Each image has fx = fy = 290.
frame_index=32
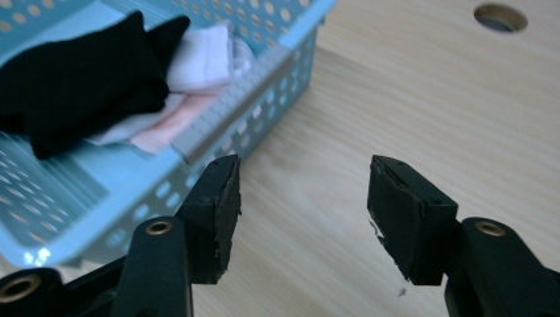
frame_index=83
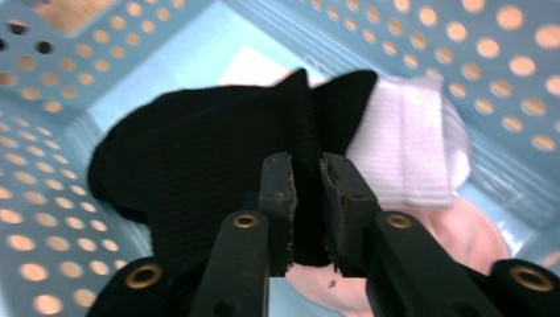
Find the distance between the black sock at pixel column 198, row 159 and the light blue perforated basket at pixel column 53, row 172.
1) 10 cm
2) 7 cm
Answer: 1
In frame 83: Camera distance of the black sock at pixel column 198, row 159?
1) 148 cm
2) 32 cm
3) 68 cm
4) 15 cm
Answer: 4
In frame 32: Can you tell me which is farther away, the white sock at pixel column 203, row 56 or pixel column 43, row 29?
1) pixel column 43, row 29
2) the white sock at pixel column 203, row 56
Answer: 1
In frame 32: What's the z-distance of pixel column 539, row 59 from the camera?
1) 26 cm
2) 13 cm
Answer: 1
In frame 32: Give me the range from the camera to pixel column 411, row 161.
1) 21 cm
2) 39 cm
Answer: 1
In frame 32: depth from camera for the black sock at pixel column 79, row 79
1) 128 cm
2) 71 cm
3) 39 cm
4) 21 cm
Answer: 4
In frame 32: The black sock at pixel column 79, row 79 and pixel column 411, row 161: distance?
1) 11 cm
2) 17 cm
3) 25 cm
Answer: 3
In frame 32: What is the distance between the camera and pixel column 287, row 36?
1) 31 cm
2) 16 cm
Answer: 2
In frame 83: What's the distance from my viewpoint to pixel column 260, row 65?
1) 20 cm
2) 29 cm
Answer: 1
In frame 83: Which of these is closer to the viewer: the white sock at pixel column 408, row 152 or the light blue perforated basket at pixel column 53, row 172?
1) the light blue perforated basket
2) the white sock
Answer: 2
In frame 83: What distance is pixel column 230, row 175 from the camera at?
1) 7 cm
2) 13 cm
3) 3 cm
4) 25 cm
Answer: 2
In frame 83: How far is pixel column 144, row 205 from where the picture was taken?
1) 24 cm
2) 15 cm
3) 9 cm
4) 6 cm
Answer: 2
